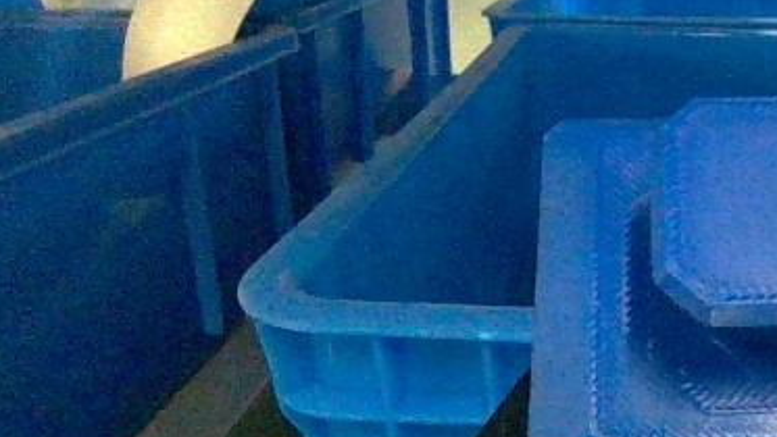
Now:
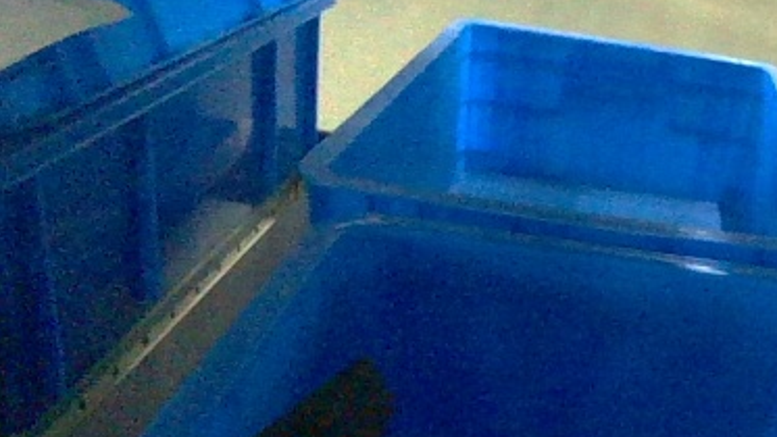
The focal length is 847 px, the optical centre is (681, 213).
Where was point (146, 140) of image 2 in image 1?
[362, 38]
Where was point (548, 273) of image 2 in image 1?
[667, 49]
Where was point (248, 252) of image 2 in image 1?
hidden
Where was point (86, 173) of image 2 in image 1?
[332, 48]
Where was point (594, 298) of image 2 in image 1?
[701, 65]
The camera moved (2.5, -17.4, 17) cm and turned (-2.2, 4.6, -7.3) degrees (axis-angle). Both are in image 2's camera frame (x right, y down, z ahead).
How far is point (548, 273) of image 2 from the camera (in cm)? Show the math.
Match in image 1: (667, 49)
Lens distortion: small
Without the rotation = (667, 49) rotated by (2.2, -4.6, 7.3) degrees = (622, 10)
Shift in y = 10 − 273 = -263 px
Pixels from centre = 10 − 213 = -203 px
Depth = (focal length × move down − pixels from centre × move ahead) ÷ shift = (847 × (-17.4) − (-203) × 17) ÷ (-263) = (-14737.8 − (-3451)) ÷ (-263) = -11286.8 ÷ (-263) = 42.9 cm
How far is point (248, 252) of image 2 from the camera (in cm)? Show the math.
Match in image 1: hidden, so can't triangulate
Depth by eye ≈ 65.4 cm
